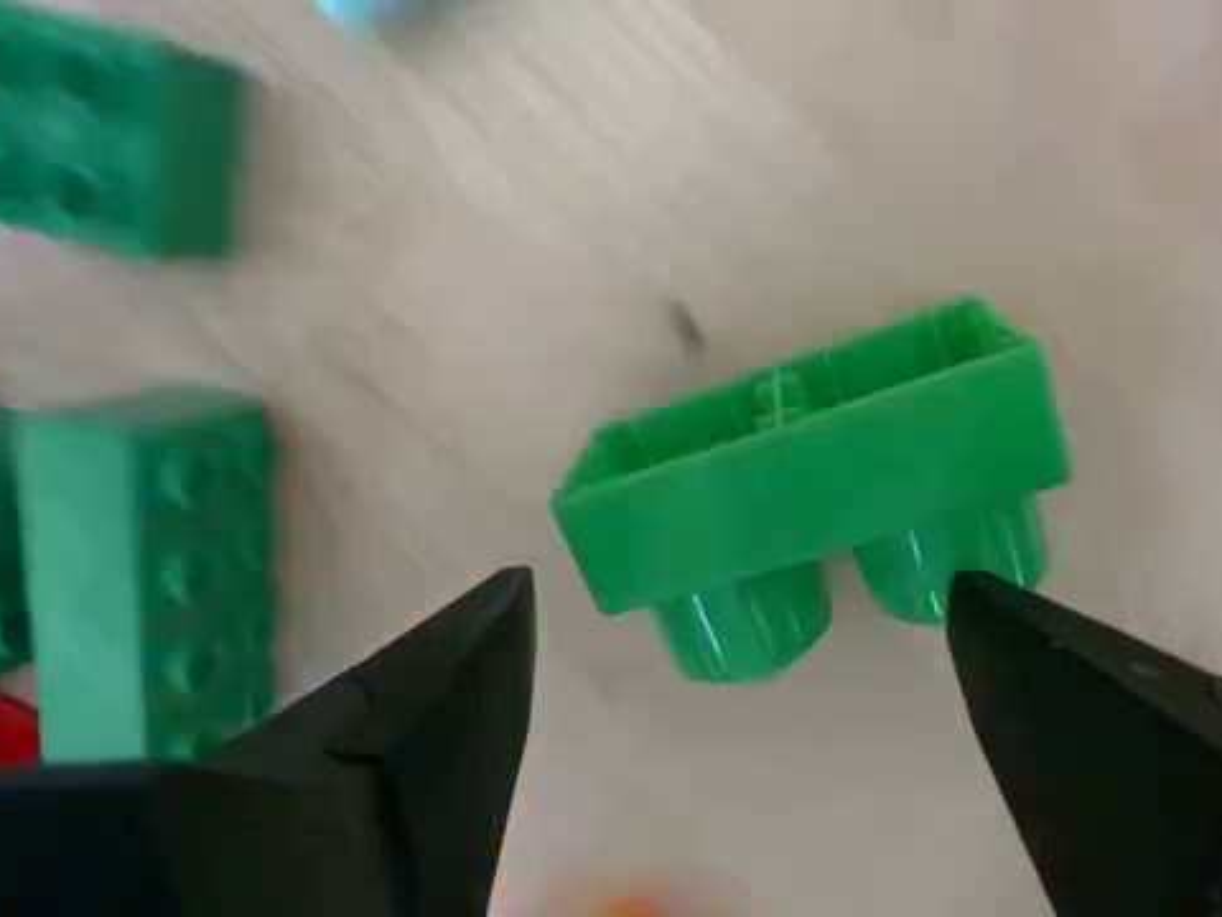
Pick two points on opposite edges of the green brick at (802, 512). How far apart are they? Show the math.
Actual span ≈ 6.3 cm
Opposite edges: (588, 589), (1061, 421)
Apparent span = √((1061 - 588)² + (589 - 421)²) = 502 px
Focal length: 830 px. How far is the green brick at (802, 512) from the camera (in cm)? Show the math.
Depth = focal length · actual span / apparent span = 830 · 6.3 / 502 = 10.4 cm
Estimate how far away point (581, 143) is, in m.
0.132
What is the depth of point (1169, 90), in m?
0.119
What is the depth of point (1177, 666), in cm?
7.7
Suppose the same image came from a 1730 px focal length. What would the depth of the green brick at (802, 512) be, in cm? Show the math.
Depth = focal length · actual span / apparent span = 1730 · 6.3 / 502 = 21.7 cm
